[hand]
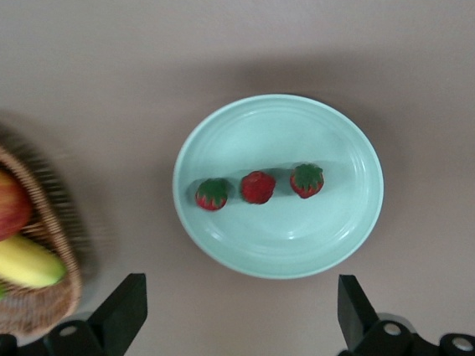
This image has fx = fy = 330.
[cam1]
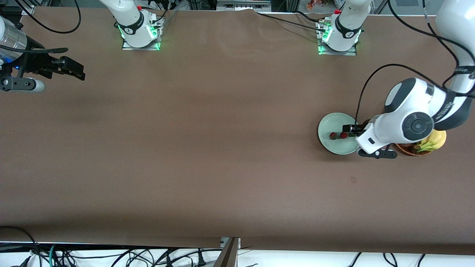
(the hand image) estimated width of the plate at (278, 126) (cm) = 19.5
